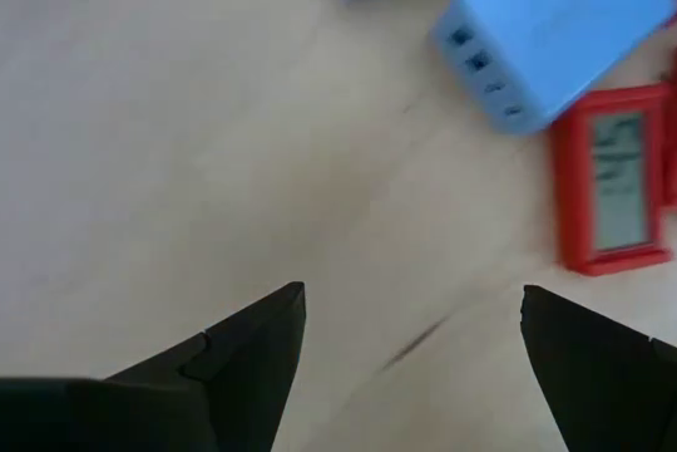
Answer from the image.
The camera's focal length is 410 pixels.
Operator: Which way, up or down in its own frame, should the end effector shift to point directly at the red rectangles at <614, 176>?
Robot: up
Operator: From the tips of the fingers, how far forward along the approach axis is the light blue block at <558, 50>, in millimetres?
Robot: 31 mm
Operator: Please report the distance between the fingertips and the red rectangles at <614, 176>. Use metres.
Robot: 0.088 m
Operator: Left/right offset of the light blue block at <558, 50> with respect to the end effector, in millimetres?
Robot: 43 mm right
